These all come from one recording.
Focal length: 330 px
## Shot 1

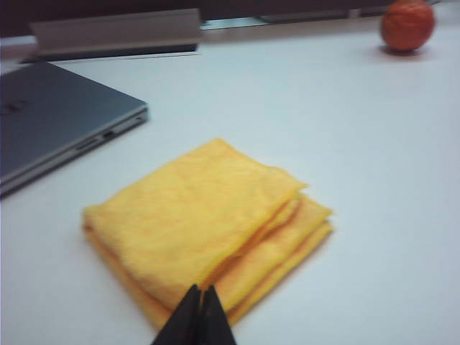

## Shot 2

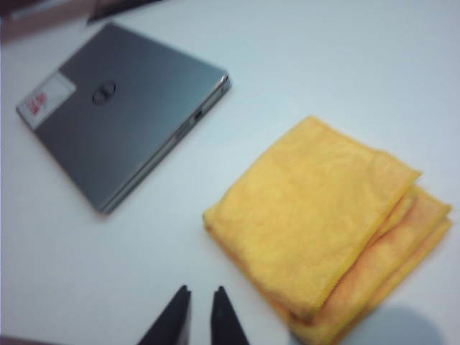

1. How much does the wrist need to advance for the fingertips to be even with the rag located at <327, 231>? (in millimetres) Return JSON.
{"value_mm": 135}
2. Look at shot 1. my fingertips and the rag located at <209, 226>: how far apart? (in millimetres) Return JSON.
{"value_mm": 148}
